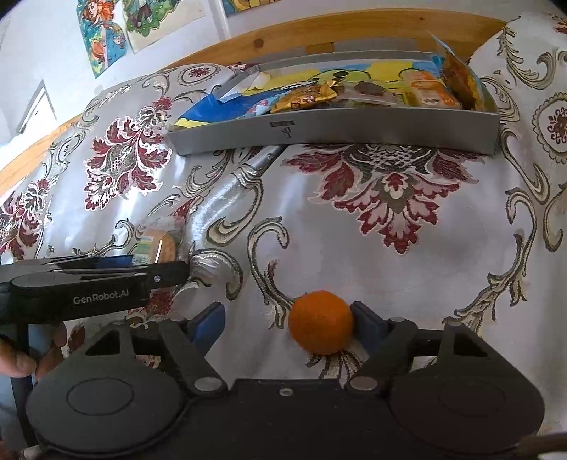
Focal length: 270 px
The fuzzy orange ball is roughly 3.3 centimetres across.
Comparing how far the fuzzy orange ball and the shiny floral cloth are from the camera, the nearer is the fuzzy orange ball.
